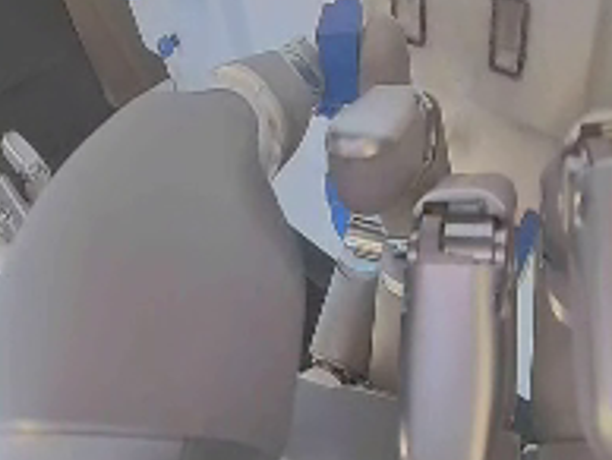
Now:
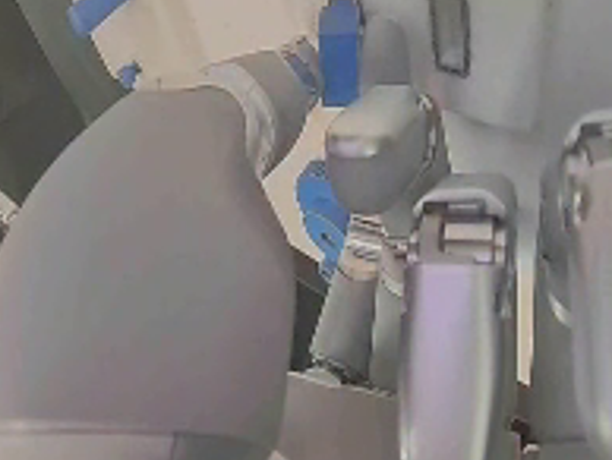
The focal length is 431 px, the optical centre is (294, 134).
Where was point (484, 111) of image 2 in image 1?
[532, 115]
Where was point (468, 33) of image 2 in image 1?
[525, 37]
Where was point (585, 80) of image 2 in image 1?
out of view
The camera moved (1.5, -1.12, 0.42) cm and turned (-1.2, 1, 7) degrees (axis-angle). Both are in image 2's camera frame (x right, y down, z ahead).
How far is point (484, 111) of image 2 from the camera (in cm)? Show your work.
Match in image 1: (532, 115)
Lens distortion: too large to triangulate
Estimated depth ≈ 12.5 cm
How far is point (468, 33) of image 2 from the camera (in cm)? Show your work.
Match in image 1: (525, 37)
Lens distortion: too large to triangulate
Estimated depth ≈ 11.3 cm
